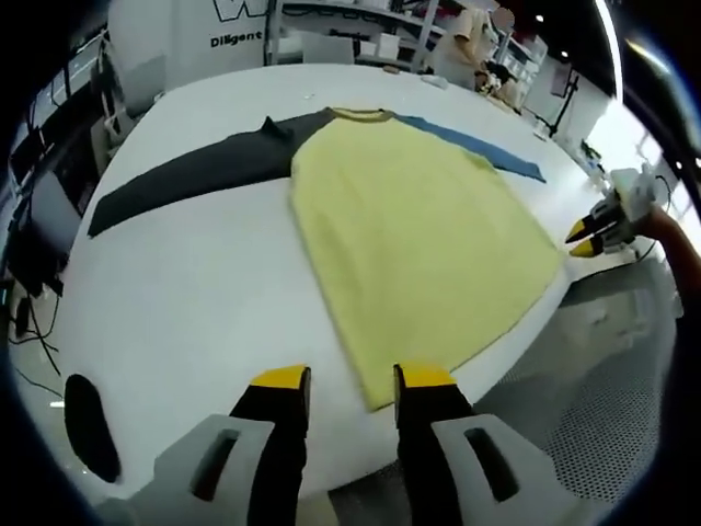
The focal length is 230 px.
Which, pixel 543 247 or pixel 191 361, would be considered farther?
pixel 543 247

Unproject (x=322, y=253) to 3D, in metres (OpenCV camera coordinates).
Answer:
(-0.028, -0.008, 0.195)

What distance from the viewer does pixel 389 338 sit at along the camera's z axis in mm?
164

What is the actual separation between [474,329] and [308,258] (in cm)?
15.6

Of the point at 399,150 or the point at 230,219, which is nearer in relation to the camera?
the point at 230,219

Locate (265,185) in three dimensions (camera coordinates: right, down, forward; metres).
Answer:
(-0.099, -0.085, 0.233)

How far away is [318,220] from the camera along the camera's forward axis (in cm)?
21.2

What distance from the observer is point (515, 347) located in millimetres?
174

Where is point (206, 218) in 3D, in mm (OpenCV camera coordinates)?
(-150, -44, 197)

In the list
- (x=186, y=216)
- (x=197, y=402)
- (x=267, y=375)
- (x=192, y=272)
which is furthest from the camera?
(x=186, y=216)

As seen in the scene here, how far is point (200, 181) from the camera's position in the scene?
0.221 meters

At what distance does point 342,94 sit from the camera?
45.9 cm

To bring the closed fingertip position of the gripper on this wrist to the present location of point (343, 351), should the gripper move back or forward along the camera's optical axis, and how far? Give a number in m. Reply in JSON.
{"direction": "forward", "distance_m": 0.030}

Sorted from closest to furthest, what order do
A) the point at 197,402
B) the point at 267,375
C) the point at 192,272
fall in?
the point at 267,375
the point at 197,402
the point at 192,272

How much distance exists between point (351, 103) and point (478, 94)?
1.335 metres

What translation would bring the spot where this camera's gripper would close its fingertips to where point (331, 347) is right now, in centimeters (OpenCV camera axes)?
(-1.5, 0.9, 3.0)

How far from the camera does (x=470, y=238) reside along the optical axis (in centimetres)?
23.9

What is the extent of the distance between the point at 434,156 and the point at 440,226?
0.162 meters

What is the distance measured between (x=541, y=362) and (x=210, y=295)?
1.042ft

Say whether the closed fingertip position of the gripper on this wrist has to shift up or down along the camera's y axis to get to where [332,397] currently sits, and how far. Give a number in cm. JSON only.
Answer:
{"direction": "down", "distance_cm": 3.9}

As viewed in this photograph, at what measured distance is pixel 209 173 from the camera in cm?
22.9

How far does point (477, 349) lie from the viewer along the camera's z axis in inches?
6.62

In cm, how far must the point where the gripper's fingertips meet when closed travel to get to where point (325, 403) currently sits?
4.6

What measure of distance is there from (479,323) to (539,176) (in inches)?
20.28

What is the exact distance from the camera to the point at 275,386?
0.265 ft

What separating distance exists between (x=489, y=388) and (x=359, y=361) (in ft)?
0.377

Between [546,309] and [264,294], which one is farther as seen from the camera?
[546,309]
